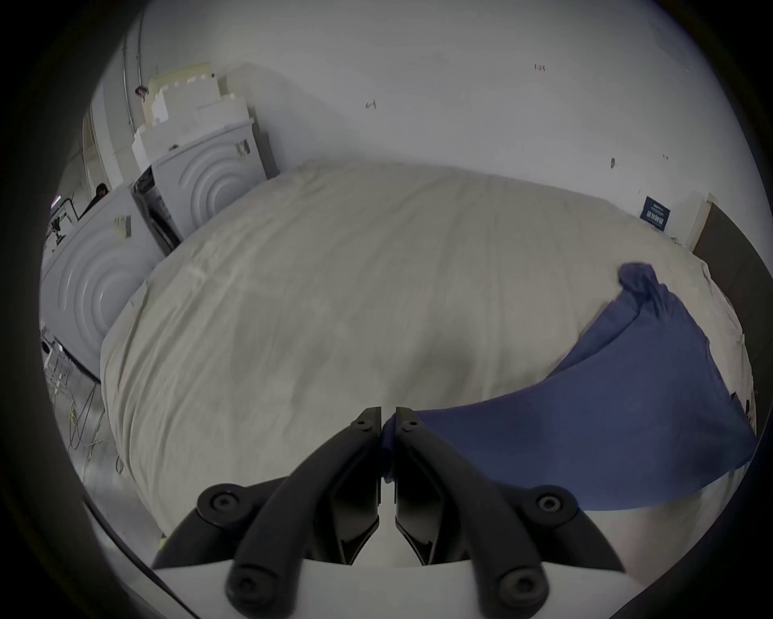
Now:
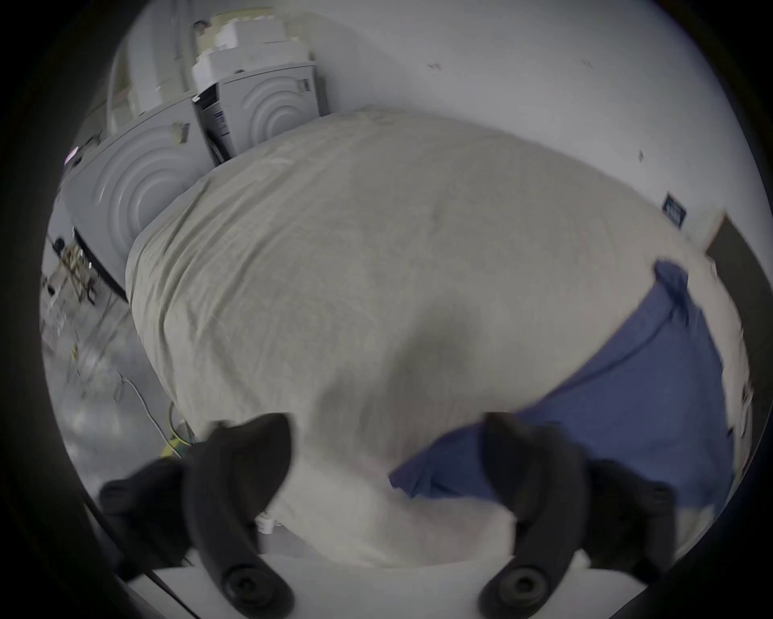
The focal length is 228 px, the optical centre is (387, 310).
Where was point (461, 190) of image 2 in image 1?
[349, 330]
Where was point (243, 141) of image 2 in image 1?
[187, 222]
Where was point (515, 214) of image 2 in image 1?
[415, 366]
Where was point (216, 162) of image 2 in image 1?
[164, 250]
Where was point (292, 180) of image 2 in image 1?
[196, 316]
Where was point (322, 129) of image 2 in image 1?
[251, 210]
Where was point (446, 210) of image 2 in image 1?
[318, 381]
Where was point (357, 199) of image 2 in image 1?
[236, 363]
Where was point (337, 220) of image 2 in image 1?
[217, 398]
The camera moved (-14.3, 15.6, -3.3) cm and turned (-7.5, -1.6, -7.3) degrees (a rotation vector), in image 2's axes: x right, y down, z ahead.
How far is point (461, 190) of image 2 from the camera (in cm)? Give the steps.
In image 1: (349, 330)
Lens distortion: too large to triangulate
Depth ~ 28.7 cm
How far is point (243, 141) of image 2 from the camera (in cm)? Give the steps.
In image 1: (187, 222)
Lens distortion: too large to triangulate
Depth ~ 62.9 cm
